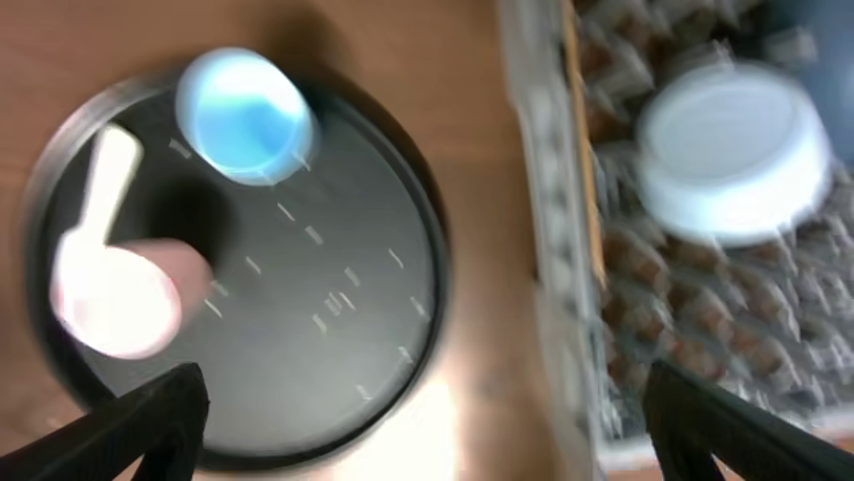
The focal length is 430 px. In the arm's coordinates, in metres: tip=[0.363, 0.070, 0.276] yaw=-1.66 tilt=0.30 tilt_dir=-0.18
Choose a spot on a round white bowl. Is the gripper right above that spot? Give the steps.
Round white bowl: at (733, 150)
Going straight down, the gripper lands at: (415, 235)
Error right in the picture ≈ 0.198 m
Error up in the picture ≈ 0.067 m
Picture right, in the arm's axes = (cos(yaw), sin(yaw)) = (cos(-1.66), sin(-1.66)) = (-0.089, -0.996)
Picture up, in the arm's axes = (-sin(yaw), cos(yaw)) = (0.996, -0.089)
Move = error right × picture right + error up × picture up = 0.198 × (-0.089, -0.996) + 0.067 × (0.996, -0.089) = (0.049, -0.203) m
New position = tip + move = (0.363, 0.070) + (0.049, -0.203) = (0.412, -0.133) m
Length of the move = √(0.049² + (-0.203)²) = 0.209 m
Lined up (within 0.02 m)? 0.209 ≥ 0.02, so no
